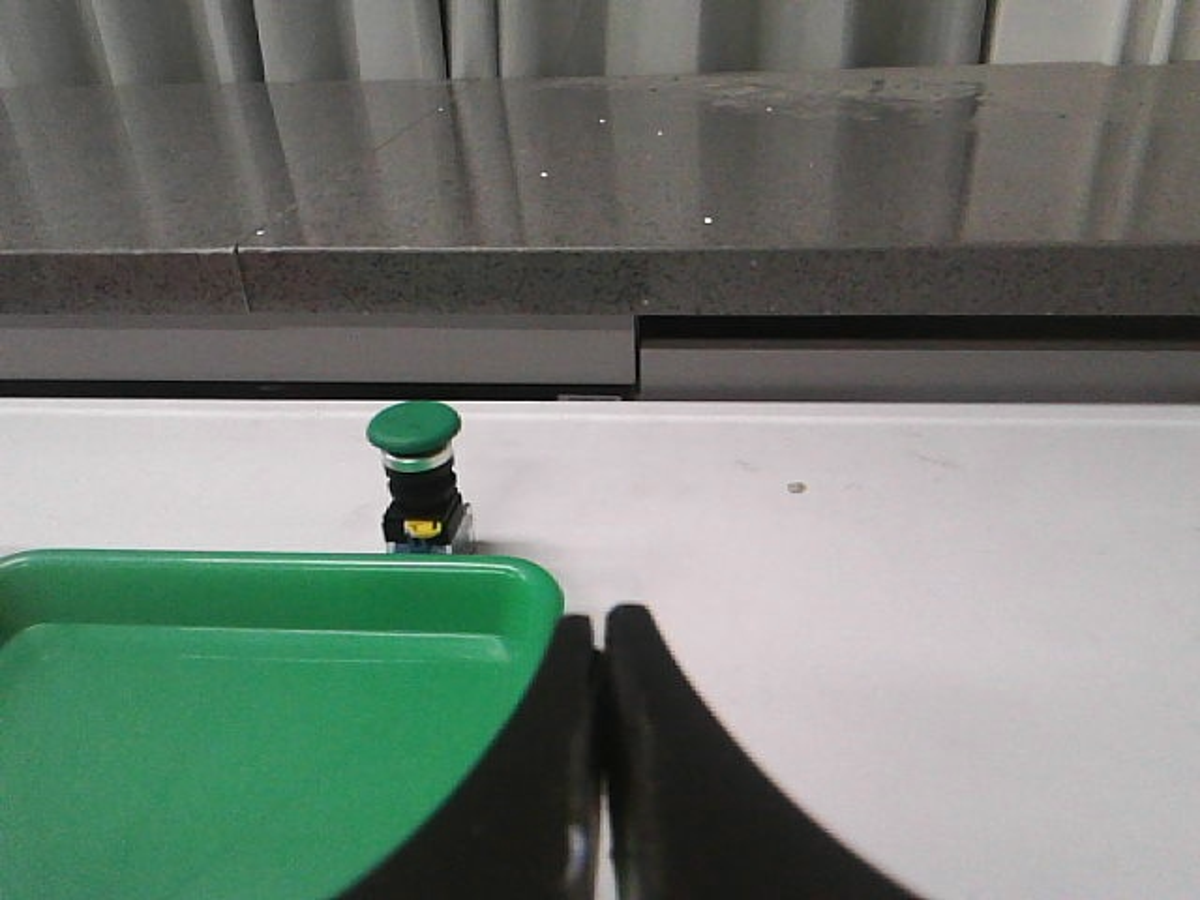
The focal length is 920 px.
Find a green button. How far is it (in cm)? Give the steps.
Position in the image: (409, 430)
Opposite edges: (368, 429), (458, 429)
Size in the image = 458 − 368 = 90 px
Real size ≈ 3.6 cm
Depth = focal length × real size / size in the image = 920 × 3.6 / 90 = 36.8 cm
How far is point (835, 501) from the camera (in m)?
0.454
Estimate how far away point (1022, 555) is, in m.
0.412
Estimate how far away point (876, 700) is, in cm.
34.1
